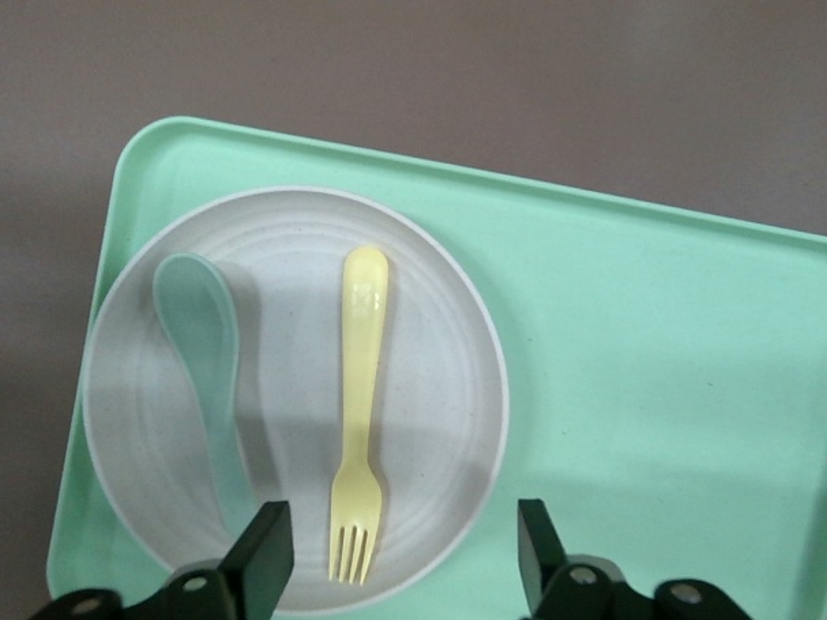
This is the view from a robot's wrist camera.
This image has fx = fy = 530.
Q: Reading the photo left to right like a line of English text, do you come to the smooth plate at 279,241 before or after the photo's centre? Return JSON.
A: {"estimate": "before"}
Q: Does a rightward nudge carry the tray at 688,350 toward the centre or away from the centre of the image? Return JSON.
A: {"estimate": "away from the centre"}
